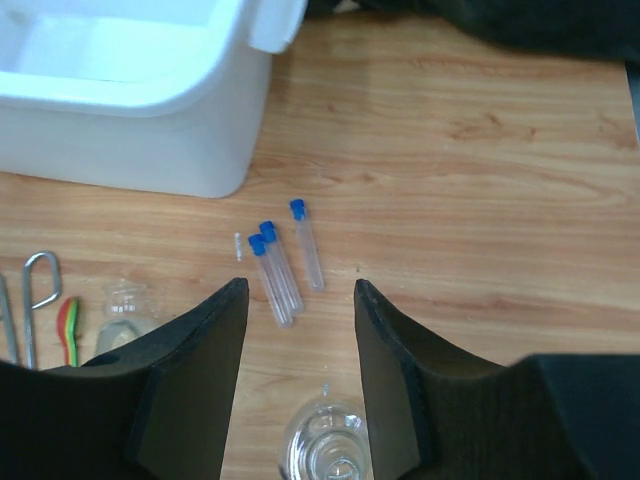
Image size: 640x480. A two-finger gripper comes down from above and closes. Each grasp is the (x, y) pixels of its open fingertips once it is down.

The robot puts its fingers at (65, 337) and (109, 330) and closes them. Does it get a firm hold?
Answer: No

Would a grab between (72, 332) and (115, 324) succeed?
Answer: No

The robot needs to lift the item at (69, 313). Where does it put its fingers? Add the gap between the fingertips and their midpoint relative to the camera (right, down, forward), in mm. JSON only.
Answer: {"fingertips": [[47, 328], [90, 325]], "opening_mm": 36, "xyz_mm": [-208, 75, 323]}

